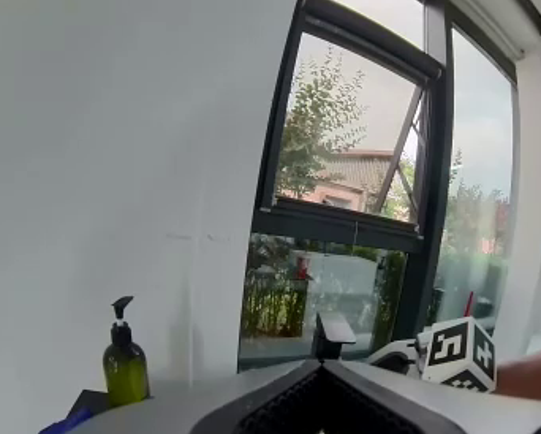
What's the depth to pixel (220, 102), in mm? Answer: 457 millimeters.
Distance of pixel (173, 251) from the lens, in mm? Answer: 438 millimeters.
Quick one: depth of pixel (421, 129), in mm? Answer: 931 millimeters.
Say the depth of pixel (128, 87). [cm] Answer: 42 centimeters.
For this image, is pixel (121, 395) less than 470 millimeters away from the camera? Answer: Yes.
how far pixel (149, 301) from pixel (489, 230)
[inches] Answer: 72 inches.
